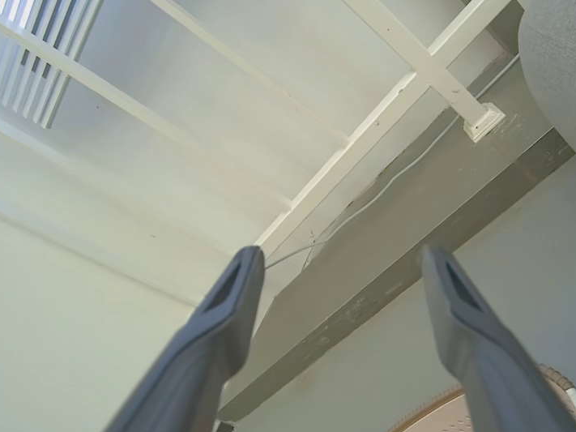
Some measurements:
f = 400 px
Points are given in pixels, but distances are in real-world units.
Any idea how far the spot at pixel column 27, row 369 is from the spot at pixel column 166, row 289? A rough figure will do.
0.35 metres
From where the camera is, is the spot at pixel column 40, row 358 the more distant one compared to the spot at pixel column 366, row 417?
Yes
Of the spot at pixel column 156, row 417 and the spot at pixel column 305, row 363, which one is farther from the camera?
The spot at pixel column 305, row 363
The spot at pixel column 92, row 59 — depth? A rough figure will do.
0.94 metres
